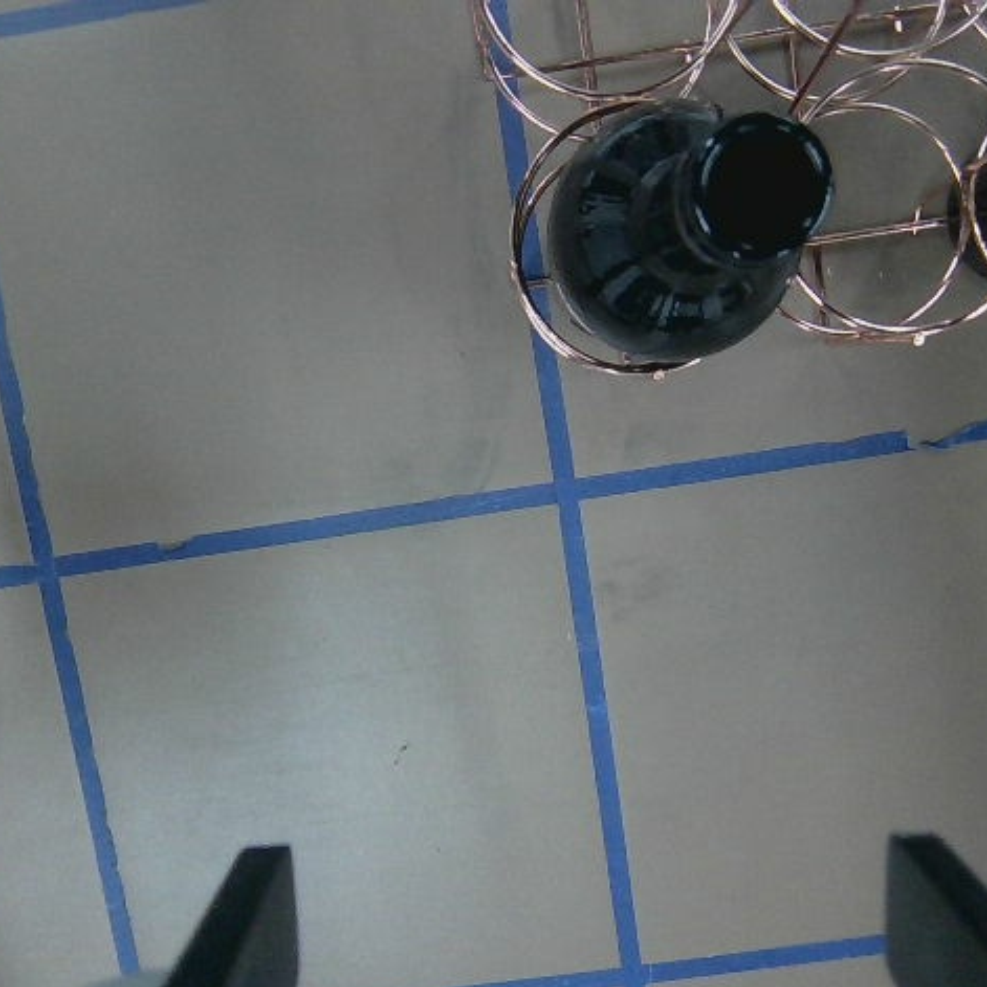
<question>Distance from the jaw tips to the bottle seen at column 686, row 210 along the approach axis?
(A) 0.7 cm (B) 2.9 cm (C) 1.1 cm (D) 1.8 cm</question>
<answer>B</answer>
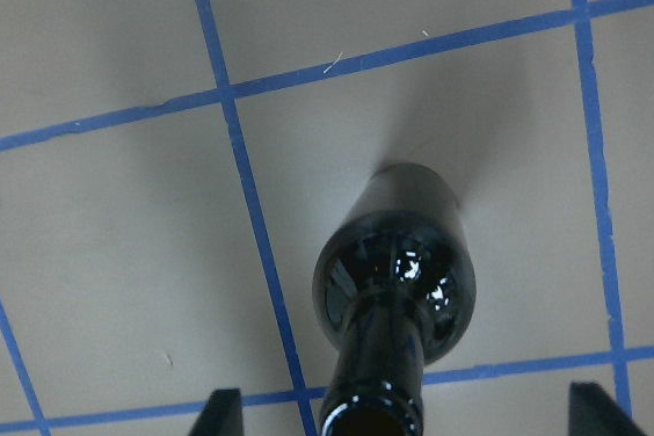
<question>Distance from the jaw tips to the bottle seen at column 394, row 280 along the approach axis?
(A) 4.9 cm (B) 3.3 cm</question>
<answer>A</answer>
